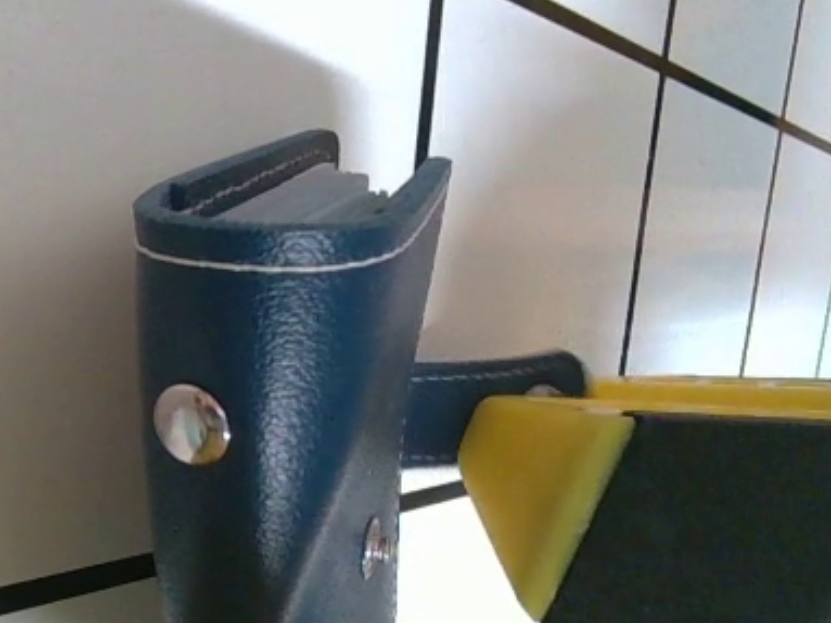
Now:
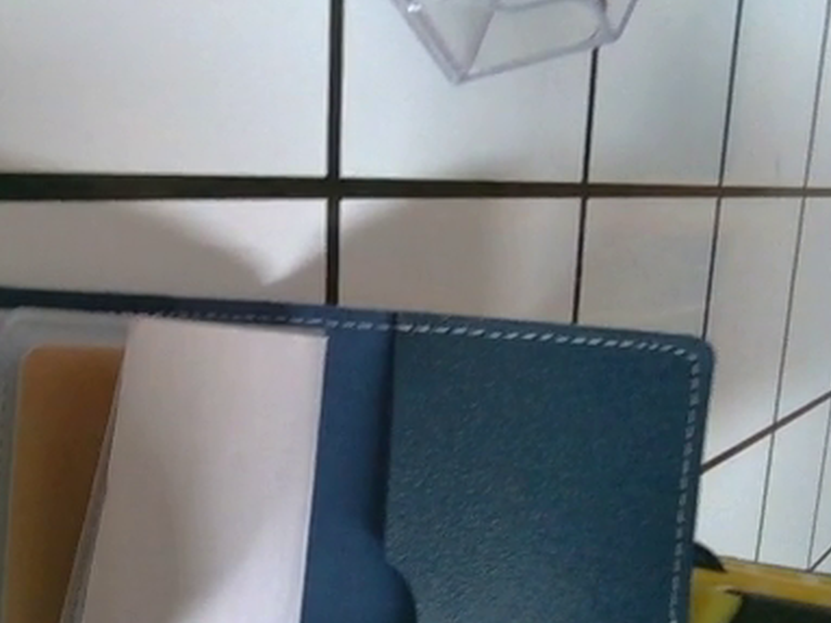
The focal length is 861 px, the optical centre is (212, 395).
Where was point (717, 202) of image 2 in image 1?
[777, 137]
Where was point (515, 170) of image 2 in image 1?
[604, 15]
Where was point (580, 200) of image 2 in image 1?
[658, 77]
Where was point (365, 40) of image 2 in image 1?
out of view
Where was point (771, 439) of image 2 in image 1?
hidden
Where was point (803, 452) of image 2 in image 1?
out of view
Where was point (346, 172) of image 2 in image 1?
out of view
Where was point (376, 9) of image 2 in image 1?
out of view
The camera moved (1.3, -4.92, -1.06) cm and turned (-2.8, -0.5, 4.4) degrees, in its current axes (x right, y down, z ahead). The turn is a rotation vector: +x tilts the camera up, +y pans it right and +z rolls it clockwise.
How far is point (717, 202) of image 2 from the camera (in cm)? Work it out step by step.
Match in image 1: (777, 137)
Lens distortion: small
Corrected for the turn = (777, 137) rotated by (2.8, 0.5, -4.4) degrees = (774, 45)
Parallax in y = 45 − 202 = -157 px
Pixels from centre = 45 − 395 = -350 px
Depth = (focal length × move down − pixels from centre × move ahead) / parallax = (861 × (-4.92) − (-350) × (-1.06)) / (-157) = (-4236.12 − 371) / (-157) = -4607.12 / (-157) = 29.3 cm
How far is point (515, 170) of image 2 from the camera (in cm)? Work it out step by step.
Match in image 1: (604, 15)
Lens distortion: small
Corrected for the turn = (604, 15) rotated by (2.8, 0.5, -4.4) degrees = (590, -68)
Parallax in y = -68 − 170 = -238 px
Pixels from centre = -68 − 395 = -463 px
Depth = (focal length × move down − pixels from centre × move ahead) / parallax = (861 × (-4.92) − (-463) × (-1.06)) / (-238) = (-4236.12 − 490.78) / (-238) = -4726.9 / (-238) = 19.9 cm
